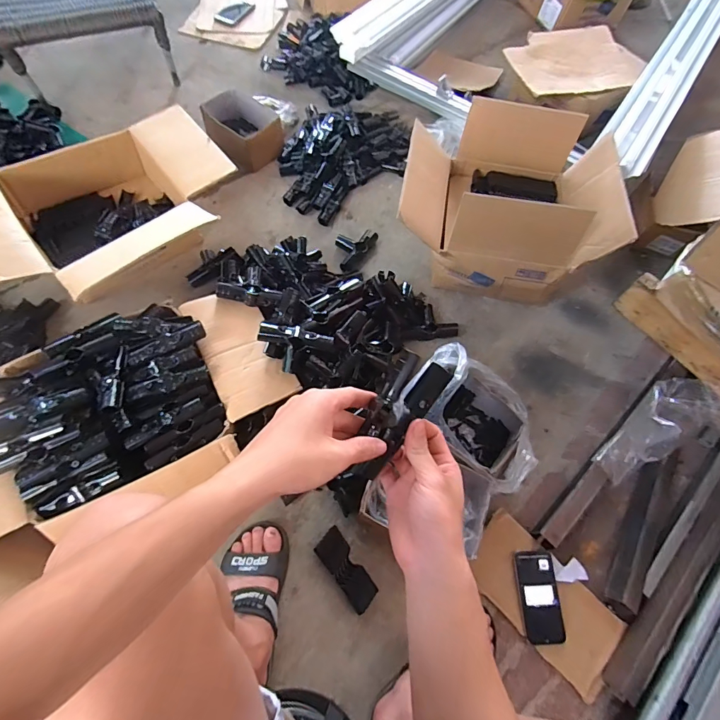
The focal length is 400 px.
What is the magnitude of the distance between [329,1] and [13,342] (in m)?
1.543

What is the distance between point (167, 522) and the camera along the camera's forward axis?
0.280m

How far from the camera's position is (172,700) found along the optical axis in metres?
0.345

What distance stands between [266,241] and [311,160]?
28.0 cm

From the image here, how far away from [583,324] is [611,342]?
0.078 meters

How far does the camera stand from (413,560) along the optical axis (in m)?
0.357

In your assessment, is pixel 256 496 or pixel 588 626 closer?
pixel 256 496

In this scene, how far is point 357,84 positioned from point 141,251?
97.3 centimetres

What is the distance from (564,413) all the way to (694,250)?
380mm

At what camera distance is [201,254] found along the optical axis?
3.170 ft

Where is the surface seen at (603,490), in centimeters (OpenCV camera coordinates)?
(47.5, 25.4, 77.7)

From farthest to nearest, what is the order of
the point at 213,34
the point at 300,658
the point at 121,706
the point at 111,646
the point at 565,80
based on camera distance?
the point at 213,34 > the point at 565,80 > the point at 300,658 > the point at 121,706 > the point at 111,646

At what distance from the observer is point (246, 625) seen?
0.567 m

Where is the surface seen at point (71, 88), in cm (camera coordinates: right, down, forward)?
(-95.9, -90.3, 132.4)

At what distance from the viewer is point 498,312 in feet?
3.395

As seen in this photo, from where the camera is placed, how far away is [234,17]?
4.834 ft

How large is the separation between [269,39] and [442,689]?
6.030 ft

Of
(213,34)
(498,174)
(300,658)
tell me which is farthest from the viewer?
(213,34)

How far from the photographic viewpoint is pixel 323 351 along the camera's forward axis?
713 millimetres

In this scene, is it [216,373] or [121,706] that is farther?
[216,373]

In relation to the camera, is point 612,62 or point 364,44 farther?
point 612,62

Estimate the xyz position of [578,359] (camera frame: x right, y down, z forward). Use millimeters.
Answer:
(529, -1, 967)

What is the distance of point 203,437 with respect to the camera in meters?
0.669
